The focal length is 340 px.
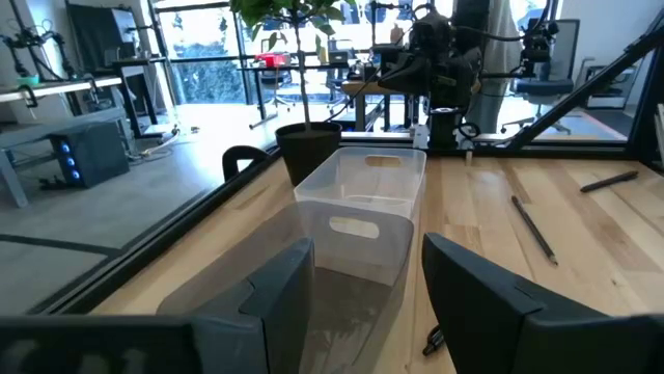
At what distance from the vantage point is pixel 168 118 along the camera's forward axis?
410.2cm

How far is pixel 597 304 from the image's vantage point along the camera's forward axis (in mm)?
317

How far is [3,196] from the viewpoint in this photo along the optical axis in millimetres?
2680

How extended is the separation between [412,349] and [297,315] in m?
0.241

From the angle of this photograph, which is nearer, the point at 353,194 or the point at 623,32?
the point at 353,194

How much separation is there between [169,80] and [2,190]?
2.026 meters

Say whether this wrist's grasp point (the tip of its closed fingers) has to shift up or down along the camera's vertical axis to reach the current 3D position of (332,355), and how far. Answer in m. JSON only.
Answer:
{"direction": "down", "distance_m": 0.121}

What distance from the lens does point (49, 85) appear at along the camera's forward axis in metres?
2.477

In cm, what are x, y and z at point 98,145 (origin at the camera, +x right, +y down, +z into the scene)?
(-198.3, -37.0, 278.2)

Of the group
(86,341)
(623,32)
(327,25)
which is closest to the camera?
(86,341)

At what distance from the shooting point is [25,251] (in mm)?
1913

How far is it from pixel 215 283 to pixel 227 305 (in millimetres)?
239

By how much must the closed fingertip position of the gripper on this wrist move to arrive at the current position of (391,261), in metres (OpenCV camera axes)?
(0.049, 0.055, 0.242)

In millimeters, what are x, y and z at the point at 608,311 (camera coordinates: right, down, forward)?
(255, 113, 310)

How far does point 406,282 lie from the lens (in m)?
0.362

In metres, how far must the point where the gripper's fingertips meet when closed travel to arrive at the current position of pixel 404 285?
0.267

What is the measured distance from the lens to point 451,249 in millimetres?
91

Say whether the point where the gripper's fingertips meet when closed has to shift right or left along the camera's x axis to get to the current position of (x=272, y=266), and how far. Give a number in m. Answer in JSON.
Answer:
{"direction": "left", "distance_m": 0.025}

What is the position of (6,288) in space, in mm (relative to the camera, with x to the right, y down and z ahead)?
(-1600, 477, 1623)

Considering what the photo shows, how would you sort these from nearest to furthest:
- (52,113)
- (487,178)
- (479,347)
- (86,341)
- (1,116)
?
(86,341)
(479,347)
(487,178)
(1,116)
(52,113)

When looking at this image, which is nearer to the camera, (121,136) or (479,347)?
(479,347)

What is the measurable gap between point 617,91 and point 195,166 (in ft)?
14.963

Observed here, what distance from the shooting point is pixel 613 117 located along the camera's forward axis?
11.623 ft

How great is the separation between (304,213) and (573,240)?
336mm

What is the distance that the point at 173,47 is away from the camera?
404.5cm

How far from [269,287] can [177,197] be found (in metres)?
2.664

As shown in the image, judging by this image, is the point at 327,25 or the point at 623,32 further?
the point at 623,32
